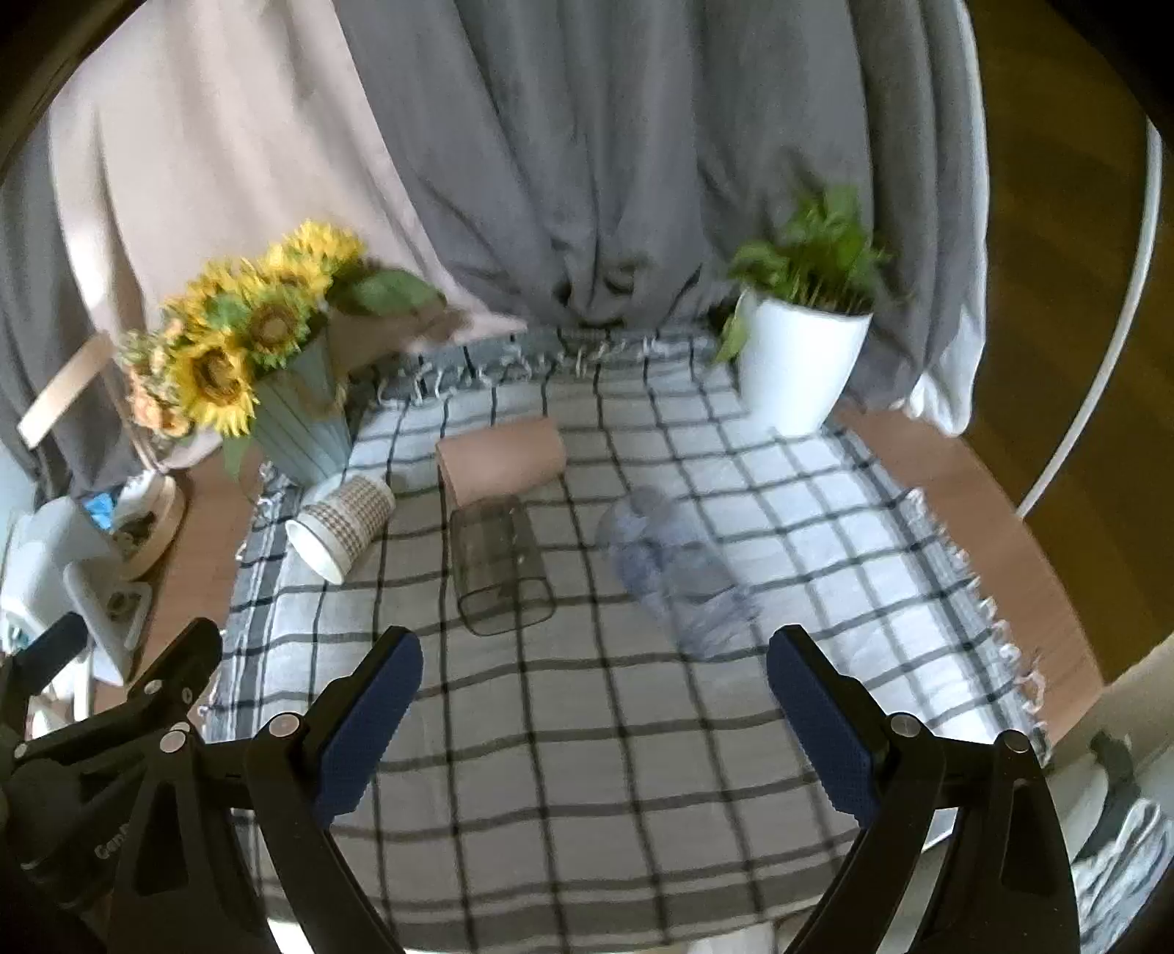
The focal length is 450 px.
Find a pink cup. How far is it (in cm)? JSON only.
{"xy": [503, 457], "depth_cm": 37.4}
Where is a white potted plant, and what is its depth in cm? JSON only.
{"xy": [800, 346], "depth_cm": 36.9}
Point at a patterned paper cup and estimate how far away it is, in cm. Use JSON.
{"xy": [342, 525], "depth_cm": 33.9}
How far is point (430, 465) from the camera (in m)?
0.46
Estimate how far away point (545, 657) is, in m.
0.31
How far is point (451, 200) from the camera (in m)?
0.41
